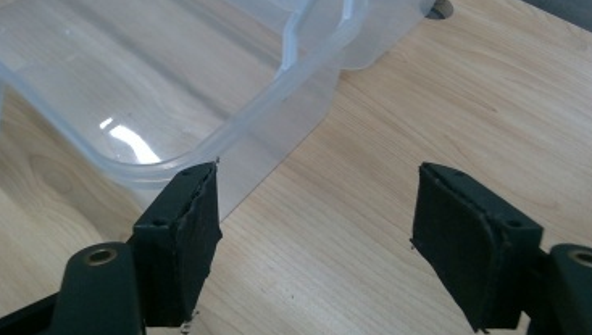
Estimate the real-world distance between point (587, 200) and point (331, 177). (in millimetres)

As the crow flies, point (587, 200) to point (331, 177) is 202 mm.

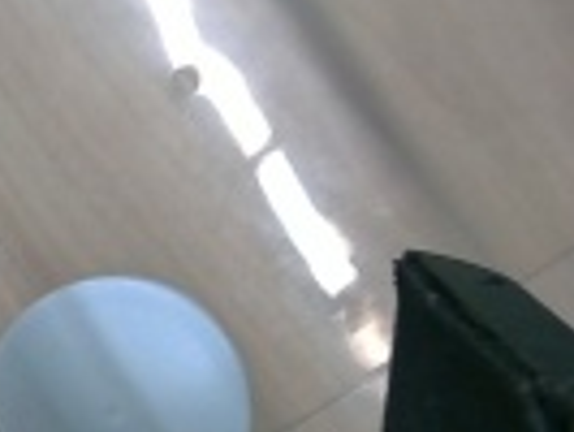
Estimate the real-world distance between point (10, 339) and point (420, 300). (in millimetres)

As the crow flies, point (10, 339) to point (420, 300) is 113 mm.

